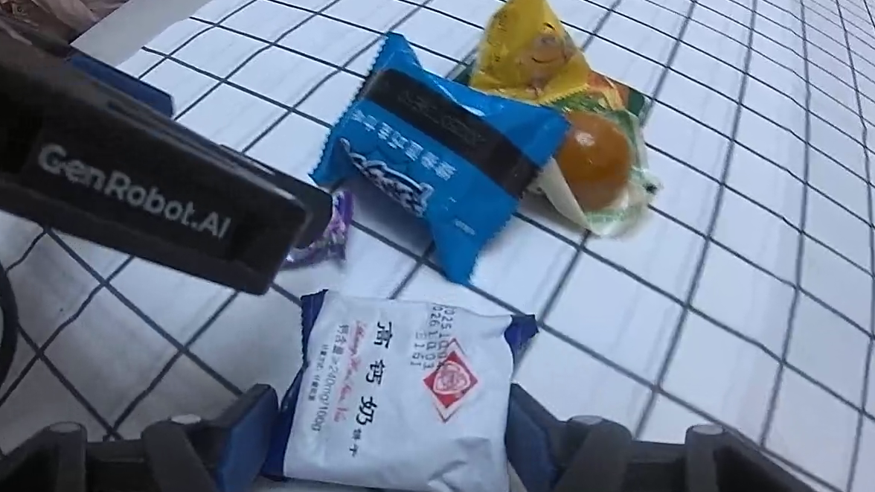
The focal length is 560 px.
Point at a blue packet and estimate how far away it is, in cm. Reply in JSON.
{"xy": [456, 153], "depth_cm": 18.0}
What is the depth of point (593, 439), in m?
0.09
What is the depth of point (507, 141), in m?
0.18
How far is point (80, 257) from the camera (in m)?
0.20
